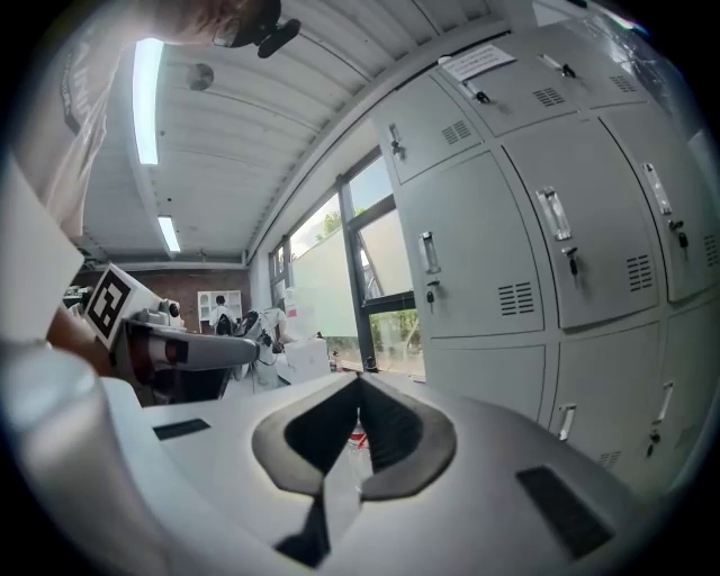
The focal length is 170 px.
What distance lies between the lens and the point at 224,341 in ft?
0.42

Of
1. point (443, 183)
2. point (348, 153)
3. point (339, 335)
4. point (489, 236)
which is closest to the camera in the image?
point (489, 236)

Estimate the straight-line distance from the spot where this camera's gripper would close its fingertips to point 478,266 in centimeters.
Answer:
36.1

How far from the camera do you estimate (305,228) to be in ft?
8.25

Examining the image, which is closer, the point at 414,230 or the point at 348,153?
the point at 414,230

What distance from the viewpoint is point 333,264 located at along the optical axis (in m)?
1.97

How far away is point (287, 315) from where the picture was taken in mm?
1349

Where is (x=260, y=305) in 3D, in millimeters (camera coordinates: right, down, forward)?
(-2116, 354, 3250)

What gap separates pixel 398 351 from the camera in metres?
1.40

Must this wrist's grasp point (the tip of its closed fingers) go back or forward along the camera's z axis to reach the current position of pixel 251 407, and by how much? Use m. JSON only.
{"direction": "back", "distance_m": 0.052}

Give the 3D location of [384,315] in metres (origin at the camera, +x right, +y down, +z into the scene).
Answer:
(0.206, 0.245, 1.515)

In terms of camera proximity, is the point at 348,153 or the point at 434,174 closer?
the point at 434,174

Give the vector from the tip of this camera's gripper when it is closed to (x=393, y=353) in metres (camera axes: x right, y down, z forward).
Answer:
(0.290, 0.530, 1.342)

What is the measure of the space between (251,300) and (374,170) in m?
3.90

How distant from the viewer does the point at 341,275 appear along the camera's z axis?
6.126 ft

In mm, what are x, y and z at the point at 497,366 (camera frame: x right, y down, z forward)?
(300, 171, 295)

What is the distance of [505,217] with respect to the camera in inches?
11.01

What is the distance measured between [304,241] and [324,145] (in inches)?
56.08

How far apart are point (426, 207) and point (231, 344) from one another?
0.48 m

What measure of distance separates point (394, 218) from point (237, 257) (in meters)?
4.14

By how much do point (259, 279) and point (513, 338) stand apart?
3.93m

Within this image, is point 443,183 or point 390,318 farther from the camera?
point 390,318

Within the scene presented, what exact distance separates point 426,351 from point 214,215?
11.374ft

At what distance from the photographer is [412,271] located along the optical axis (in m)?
0.45

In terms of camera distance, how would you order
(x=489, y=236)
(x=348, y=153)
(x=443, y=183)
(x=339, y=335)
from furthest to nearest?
(x=339, y=335) → (x=348, y=153) → (x=443, y=183) → (x=489, y=236)

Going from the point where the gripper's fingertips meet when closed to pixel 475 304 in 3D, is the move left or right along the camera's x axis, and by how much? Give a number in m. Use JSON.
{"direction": "right", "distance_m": 0.260}

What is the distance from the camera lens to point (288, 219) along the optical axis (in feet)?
8.11
